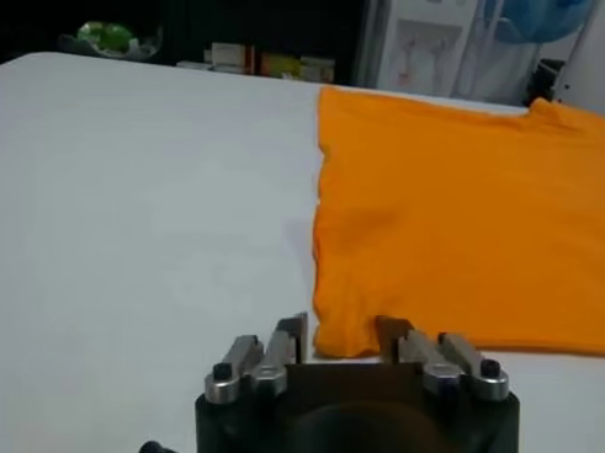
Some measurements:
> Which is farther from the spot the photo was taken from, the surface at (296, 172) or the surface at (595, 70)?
the surface at (595, 70)
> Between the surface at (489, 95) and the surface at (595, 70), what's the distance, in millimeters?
487 millimetres
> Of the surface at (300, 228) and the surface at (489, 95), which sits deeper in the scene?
the surface at (489, 95)
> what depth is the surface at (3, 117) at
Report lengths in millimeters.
419 millimetres
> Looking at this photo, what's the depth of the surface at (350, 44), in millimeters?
1756 millimetres
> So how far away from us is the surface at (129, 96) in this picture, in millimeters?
492 millimetres
